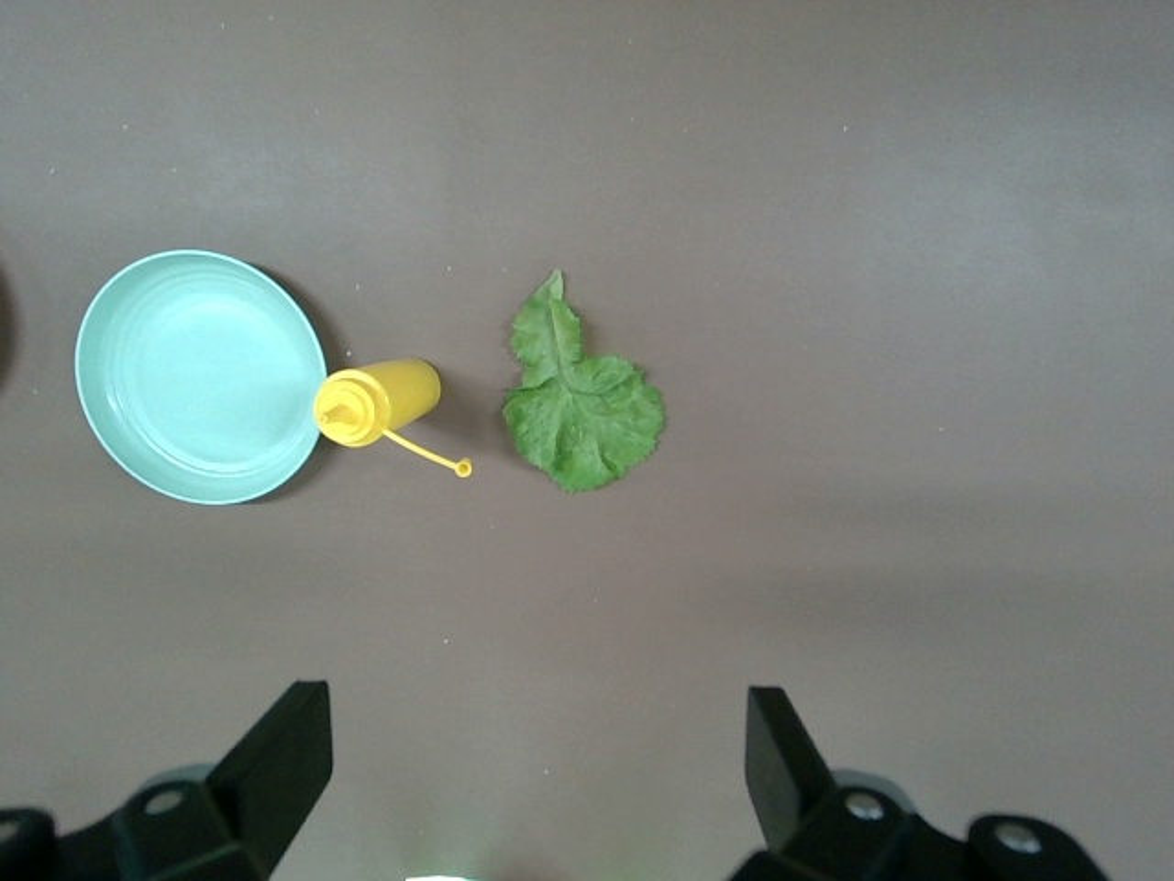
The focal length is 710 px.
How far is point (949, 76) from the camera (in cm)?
51.8
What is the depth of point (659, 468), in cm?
58.0
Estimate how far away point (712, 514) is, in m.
0.586
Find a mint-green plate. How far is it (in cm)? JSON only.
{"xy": [202, 366], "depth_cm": 56.8}
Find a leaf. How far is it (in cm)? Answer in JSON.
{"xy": [584, 417], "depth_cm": 56.4}
